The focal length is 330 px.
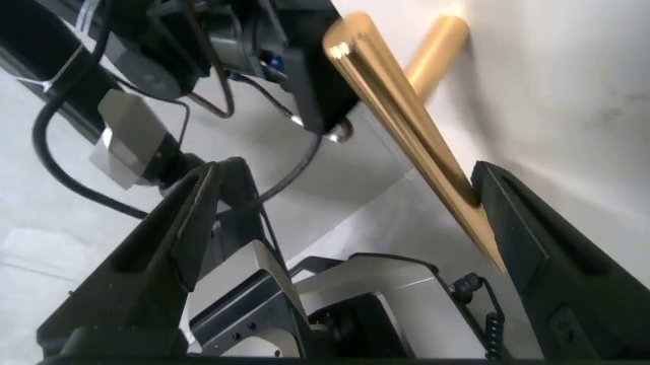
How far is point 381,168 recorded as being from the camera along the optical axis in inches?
37.44

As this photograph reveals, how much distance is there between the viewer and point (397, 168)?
963mm
